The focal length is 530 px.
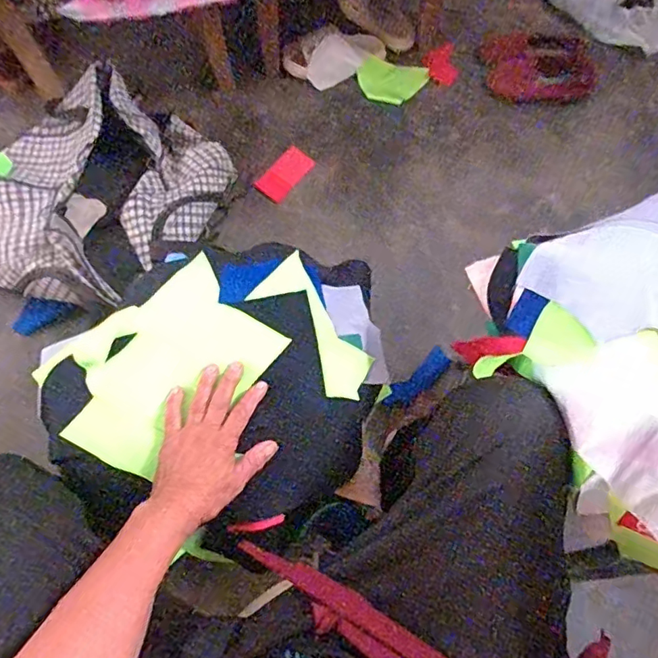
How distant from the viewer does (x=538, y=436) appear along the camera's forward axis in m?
0.51

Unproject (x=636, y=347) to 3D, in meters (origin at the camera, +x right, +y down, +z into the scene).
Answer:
(0.251, 0.015, 0.433)

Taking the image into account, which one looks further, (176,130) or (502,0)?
(502,0)

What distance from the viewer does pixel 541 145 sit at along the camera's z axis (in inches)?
42.08

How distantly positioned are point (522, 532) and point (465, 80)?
973 millimetres

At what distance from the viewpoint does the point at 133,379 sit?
577 mm

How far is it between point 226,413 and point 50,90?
2.726 ft

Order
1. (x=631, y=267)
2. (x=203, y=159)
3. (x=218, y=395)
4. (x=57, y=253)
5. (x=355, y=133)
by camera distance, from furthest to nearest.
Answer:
(x=355, y=133) → (x=203, y=159) → (x=57, y=253) → (x=218, y=395) → (x=631, y=267)

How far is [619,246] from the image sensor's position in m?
0.48

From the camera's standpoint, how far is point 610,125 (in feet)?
3.56

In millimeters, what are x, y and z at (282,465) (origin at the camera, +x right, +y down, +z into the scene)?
(-48, 141, 548)

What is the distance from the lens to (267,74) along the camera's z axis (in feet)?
3.55

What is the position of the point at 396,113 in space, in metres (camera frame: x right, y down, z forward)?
(0.141, -0.447, 1.101)

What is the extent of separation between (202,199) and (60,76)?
0.38m

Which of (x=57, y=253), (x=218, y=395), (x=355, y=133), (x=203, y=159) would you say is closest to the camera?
(x=218, y=395)

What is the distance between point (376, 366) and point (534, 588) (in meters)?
0.29

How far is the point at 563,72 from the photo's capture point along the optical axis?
115.1 cm

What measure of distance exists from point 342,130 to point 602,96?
0.58 metres

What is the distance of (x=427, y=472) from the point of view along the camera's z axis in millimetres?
551

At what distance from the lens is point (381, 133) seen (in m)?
1.08

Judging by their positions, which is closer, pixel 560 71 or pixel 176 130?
pixel 176 130

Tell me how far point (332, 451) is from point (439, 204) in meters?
0.63

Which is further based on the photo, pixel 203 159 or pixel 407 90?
pixel 407 90
